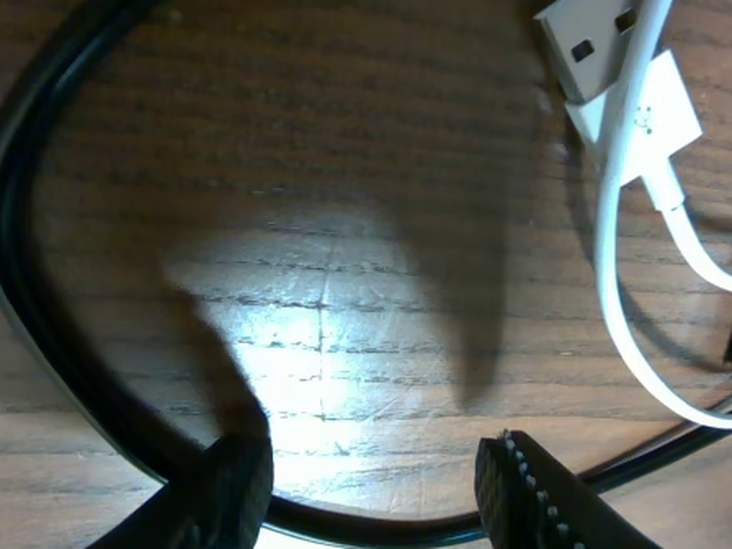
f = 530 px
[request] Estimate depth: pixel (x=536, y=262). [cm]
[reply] approx. 8.8 centimeters
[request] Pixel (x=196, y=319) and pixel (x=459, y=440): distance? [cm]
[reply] approx. 6.0 centimeters
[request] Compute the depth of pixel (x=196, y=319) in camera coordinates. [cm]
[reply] approx. 7.9 centimeters
